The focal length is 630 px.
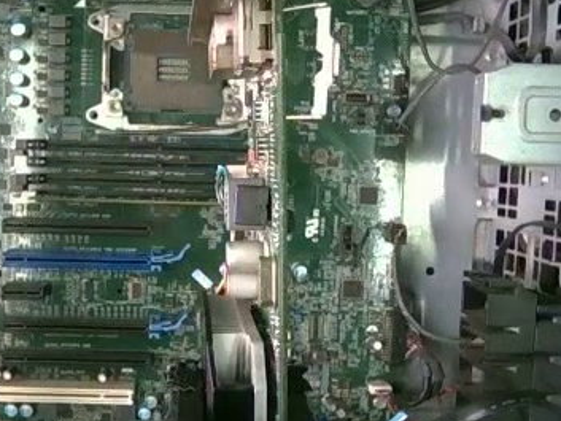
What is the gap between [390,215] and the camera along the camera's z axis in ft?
1.31

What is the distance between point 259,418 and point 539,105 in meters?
0.26

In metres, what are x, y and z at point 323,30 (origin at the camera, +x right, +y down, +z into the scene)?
(0.022, -0.095, 0.334)

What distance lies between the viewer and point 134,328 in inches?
14.75

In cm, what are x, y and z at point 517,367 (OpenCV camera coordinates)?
(12.2, 8.2, 34.1)

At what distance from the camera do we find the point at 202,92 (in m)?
0.37

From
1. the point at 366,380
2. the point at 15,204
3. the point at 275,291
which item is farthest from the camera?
the point at 366,380

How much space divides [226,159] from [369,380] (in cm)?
16.6

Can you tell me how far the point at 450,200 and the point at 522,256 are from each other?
5.6 cm

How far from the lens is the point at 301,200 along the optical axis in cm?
38.9

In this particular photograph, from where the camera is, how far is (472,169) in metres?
0.42

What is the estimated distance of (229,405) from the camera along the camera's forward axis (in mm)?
119

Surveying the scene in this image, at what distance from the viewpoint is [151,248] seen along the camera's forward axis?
0.38 m

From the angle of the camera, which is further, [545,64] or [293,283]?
[293,283]

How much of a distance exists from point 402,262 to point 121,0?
0.24m

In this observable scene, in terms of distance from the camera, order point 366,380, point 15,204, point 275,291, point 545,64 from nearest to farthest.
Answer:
1. point 275,291
2. point 545,64
3. point 15,204
4. point 366,380

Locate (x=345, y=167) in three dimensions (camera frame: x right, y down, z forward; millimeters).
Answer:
(39, -26, 391)

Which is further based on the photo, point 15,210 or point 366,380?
point 366,380

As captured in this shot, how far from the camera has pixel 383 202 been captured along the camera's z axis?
39.7 centimetres

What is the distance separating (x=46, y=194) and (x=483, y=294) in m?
0.25

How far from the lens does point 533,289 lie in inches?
14.74

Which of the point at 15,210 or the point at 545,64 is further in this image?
the point at 15,210

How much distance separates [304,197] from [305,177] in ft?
0.04
